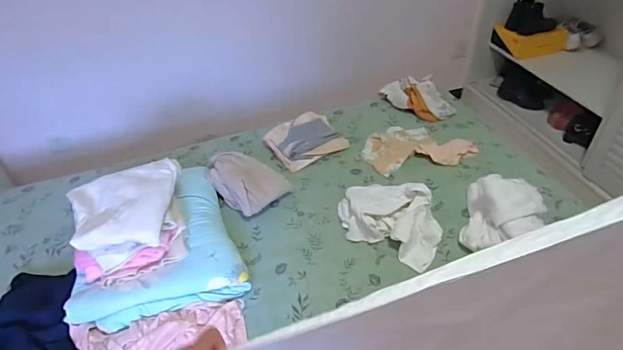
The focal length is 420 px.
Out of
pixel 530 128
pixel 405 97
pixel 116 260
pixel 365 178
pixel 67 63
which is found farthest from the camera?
pixel 530 128

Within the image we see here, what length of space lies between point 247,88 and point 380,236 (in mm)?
1277

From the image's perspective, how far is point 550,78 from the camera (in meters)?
2.171

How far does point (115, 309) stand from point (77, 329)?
94mm

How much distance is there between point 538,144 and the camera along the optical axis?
2068 millimetres

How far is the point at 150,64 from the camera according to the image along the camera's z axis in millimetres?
2083

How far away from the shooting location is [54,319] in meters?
1.033

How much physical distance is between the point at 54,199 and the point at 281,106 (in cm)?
116.6

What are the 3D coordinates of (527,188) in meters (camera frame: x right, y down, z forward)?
(0.593, 0.038, 1.159)

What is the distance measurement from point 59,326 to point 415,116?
4.365 feet

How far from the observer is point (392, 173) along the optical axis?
1418mm

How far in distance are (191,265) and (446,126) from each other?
103.6cm

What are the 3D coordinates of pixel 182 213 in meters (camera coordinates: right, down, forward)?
(-0.372, 0.110, 1.213)

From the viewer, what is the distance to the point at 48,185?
1469 millimetres

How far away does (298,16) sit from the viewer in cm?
212.3

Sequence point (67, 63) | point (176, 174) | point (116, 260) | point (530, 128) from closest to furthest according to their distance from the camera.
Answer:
1. point (116, 260)
2. point (176, 174)
3. point (67, 63)
4. point (530, 128)

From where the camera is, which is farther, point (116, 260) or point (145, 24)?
point (145, 24)

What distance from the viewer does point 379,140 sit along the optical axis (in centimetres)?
153.7

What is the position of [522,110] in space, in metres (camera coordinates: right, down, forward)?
(1.129, -0.345, 2.257)

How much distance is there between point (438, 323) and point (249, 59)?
1.925 meters

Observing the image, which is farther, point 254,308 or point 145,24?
point 145,24

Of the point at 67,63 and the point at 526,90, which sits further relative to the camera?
the point at 526,90

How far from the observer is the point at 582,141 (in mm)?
1992
